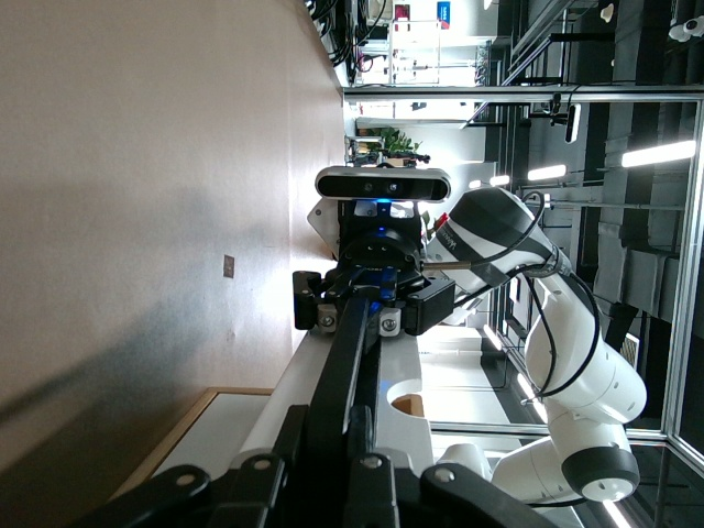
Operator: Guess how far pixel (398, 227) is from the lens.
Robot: I'd say 33.1 cm.
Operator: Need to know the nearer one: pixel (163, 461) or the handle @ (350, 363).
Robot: The handle @ (350, 363) is the nearer one.
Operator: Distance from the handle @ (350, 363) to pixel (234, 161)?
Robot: It comes to 37.1 cm.
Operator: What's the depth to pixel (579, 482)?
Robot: Roughly 57.5 cm.
